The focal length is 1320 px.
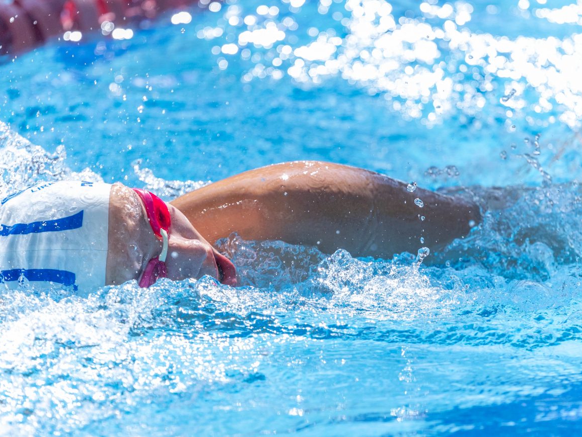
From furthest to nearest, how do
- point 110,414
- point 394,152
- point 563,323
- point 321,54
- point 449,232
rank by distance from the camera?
point 321,54
point 394,152
point 449,232
point 563,323
point 110,414

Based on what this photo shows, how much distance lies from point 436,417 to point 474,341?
621 millimetres

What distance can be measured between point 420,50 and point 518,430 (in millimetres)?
5349

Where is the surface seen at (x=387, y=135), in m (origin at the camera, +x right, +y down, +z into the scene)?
(0.47, -0.40, 6.41)

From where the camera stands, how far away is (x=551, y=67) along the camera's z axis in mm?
7325

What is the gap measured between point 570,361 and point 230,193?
3.85ft

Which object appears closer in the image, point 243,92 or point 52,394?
point 52,394

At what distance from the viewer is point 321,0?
363 inches

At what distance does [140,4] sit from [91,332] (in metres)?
6.55

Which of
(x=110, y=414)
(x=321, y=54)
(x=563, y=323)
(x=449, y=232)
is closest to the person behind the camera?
(x=110, y=414)

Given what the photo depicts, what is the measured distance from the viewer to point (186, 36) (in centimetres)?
855

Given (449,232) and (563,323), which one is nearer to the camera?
(563,323)

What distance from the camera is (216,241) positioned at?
12.2ft

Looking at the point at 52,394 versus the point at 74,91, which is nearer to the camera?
the point at 52,394

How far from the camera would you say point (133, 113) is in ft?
21.5

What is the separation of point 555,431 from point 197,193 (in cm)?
165

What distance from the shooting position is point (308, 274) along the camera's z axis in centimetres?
370

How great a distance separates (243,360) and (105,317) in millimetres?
352

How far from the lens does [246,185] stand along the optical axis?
378cm

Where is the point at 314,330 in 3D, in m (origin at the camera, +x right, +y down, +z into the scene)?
(0.06, 0.28, 3.24)

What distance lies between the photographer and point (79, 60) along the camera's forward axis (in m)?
7.86

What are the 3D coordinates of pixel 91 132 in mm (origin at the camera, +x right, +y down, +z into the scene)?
(-927, -397, 6132)

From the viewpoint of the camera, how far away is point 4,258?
2.92 metres
